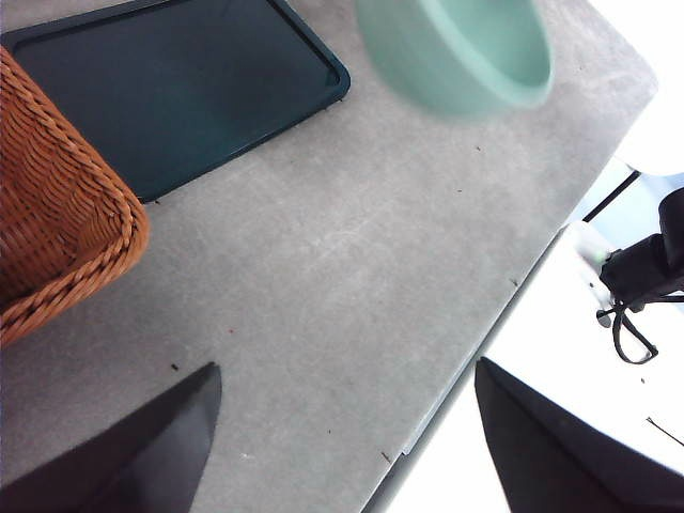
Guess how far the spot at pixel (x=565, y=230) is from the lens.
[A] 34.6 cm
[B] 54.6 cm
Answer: B
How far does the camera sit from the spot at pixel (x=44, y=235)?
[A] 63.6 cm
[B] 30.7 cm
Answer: B
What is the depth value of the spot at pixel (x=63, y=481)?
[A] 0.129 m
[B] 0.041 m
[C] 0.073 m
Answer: C
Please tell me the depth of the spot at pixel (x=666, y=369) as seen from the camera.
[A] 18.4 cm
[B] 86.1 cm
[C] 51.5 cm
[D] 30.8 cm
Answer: C
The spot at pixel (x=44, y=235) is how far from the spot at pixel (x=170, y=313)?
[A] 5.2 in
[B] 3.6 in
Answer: B
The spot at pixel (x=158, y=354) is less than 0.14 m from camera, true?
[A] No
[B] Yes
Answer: A
